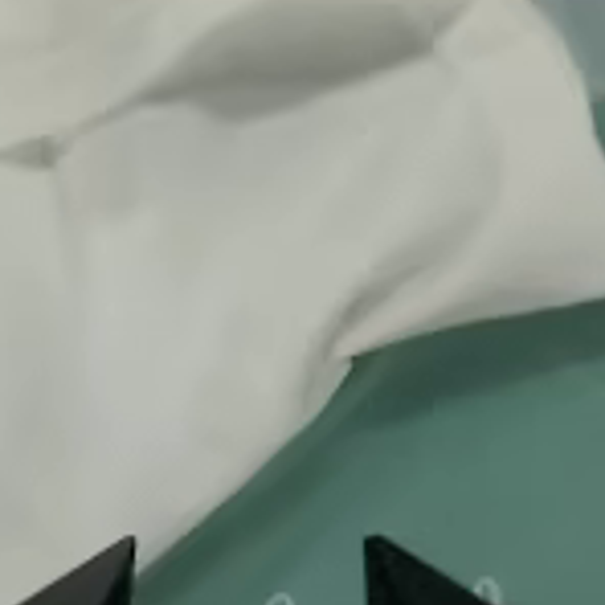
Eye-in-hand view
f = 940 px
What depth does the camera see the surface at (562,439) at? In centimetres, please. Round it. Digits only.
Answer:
23
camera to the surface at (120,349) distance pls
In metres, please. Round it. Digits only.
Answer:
0.30
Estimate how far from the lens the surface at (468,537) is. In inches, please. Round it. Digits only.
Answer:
10
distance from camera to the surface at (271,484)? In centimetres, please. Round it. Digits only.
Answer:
28
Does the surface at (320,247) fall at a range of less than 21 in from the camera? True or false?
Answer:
true
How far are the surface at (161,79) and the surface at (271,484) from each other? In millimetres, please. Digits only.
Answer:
121
